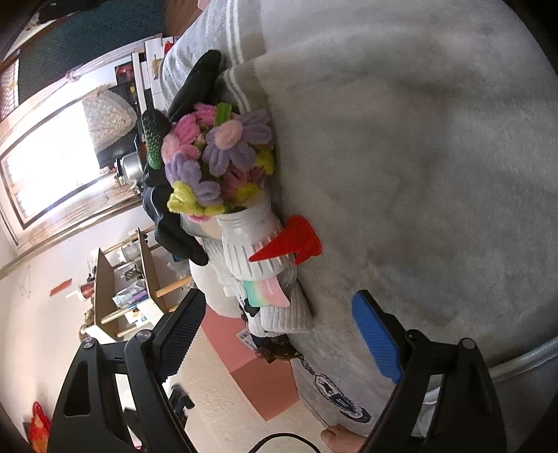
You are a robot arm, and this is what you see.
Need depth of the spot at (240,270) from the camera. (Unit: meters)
About 0.16 metres

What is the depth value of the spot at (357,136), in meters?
About 0.08 metres

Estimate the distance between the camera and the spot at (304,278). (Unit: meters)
About 0.19 metres

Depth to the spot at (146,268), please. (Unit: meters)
About 0.87 metres

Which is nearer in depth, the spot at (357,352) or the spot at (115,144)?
The spot at (357,352)

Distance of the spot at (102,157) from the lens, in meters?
About 1.59 metres

